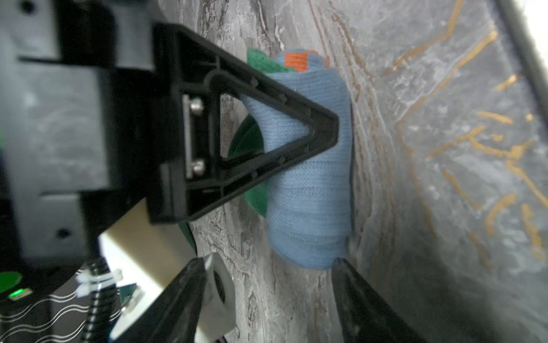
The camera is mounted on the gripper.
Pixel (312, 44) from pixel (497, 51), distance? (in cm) 8.6
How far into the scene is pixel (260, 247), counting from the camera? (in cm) 18.1
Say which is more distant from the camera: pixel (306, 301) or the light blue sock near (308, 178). pixel (306, 301)
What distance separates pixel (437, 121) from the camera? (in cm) 8.3
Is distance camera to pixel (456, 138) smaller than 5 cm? no
